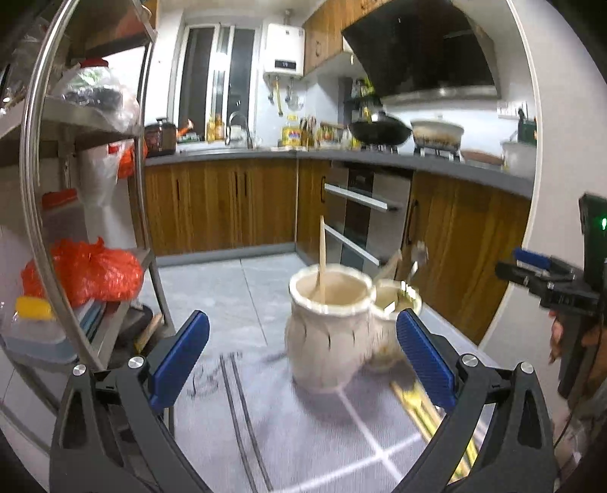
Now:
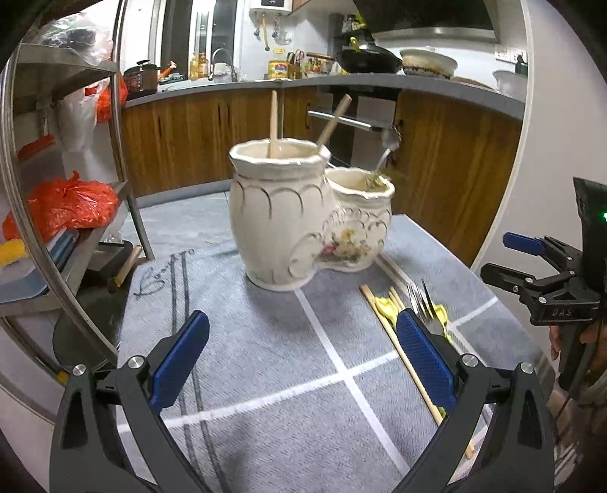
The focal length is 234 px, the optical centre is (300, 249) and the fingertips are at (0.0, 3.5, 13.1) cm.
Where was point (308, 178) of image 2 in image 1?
[360, 321]
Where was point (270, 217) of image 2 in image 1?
[329, 350]
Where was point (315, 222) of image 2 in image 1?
[361, 348]
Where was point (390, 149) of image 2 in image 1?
[418, 262]
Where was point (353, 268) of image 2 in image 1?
[384, 368]
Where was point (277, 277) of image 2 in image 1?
[326, 385]
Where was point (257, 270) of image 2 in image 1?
[305, 378]
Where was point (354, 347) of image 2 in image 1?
[387, 433]
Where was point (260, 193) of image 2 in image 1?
[322, 334]
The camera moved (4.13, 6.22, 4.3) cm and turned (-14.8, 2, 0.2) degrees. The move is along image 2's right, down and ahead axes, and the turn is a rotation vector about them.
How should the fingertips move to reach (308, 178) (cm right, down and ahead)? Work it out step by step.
Same point in image 1: (360, 321)
Lens distortion: too large to triangulate
Estimated depth ≈ 16.9 cm
Right of the camera ≈ 0.6 cm
Down from the camera ≈ -5.3 cm
Offset = (right, down, depth) - fingertips = (0.6, -5.3, 16.9) - (0.0, 3.5, 13.1) = (0.6, -8.8, 3.8) cm
If I closed now, would that point be between the fingertips? no
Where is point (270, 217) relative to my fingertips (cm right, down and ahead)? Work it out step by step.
Same point in image 1: (329, 350)
Lens distortion: too large to triangulate
Estimated depth ≈ 17.3 cm
Right of the camera = (x - centre x) × depth / focal length = (270 - 300) × 17.3 / 234 = -2.2 cm
Down from the camera = (y - centre y) × depth / focal length = (217 - 249) × 17.3 / 234 = -2.4 cm
Offset = (right, down, depth) - fingertips = (-2.2, -2.4, 17.3) - (0.0, 3.5, 13.1) = (-2.2, -5.9, 4.2) cm
If I closed now, would that point be between the fingertips? no
